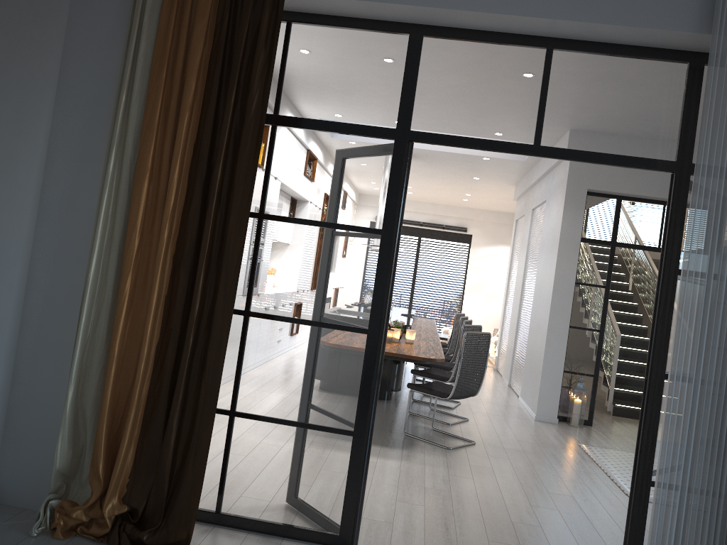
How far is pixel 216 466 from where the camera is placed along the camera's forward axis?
3.26m

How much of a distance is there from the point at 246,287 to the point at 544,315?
502 centimetres

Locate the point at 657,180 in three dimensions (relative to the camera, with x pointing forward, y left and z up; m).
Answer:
(7.14, -3.34, 0.86)

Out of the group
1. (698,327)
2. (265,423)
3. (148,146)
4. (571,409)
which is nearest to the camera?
(698,327)

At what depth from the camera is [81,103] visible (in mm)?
3179

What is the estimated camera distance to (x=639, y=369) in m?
9.02

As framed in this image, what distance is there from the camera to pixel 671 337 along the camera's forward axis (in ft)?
10.1

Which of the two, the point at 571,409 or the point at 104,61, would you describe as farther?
the point at 571,409

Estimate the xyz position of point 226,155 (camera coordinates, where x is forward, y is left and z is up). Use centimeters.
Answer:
(298, 65, 48)

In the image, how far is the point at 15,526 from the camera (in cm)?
292

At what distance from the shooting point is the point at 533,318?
8160 millimetres

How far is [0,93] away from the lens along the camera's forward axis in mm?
2801

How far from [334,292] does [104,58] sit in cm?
166

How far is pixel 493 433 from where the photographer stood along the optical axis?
6187 millimetres

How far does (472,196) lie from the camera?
1365cm

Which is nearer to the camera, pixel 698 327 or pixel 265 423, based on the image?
pixel 698 327

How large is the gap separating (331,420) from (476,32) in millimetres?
2111

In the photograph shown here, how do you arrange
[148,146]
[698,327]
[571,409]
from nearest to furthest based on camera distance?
[698,327] < [148,146] < [571,409]

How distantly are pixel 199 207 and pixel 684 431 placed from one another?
2.43 meters

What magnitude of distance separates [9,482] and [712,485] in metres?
3.32

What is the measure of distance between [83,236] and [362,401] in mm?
1628

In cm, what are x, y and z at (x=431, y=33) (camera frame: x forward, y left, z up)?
(323, -35, 114)

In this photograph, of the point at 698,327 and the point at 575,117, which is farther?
the point at 575,117
